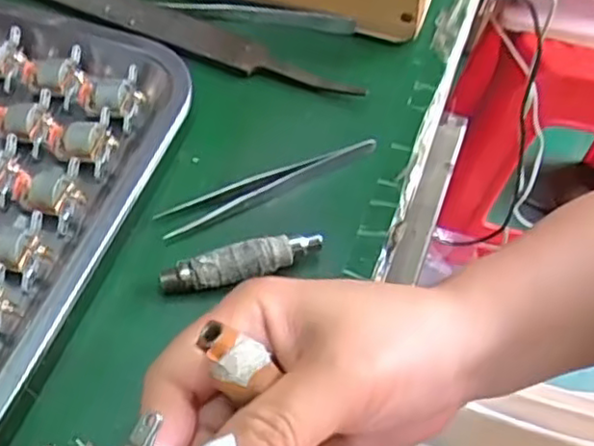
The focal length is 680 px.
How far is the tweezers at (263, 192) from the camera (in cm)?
32.2
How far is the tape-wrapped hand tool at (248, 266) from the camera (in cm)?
29.6
